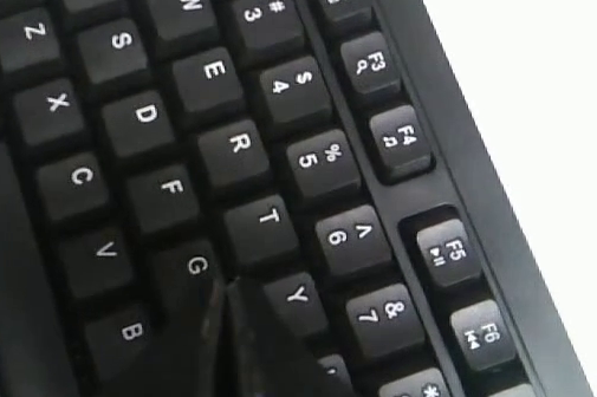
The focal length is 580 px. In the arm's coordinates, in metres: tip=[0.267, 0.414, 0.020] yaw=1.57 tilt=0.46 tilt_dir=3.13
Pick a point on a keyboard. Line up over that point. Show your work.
Keyboard: pixel (136, 119)
Where the gripper would land: (222, 341)
Gap right in the picture ~ -0.022 m
Gap up in the picture ~ 0.052 m
Picture right, in the arm's axes = (cos(yaw), sin(yaw)) = (cos(1.57), sin(1.57)) = (0.001, 1.000)
Picture up, in the arm's axes = (-sin(yaw), cos(yaw)) = (-1.000, 0.001)
Move = gap right * picture right + gap up * picture up = -0.022 * (0.001, 1.000) + 0.052 * (-1.000, 0.001) = (-0.052, -0.022) m
Target = tip + move = (0.267, 0.414) + (-0.052, -0.022) = (0.215, 0.392) m
Distance to move = sqrt((-0.052)**2 + (-0.022)**2) = 0.056 m
Already lined up (within 0.02 m)? 0.056 >= 0.02, so no
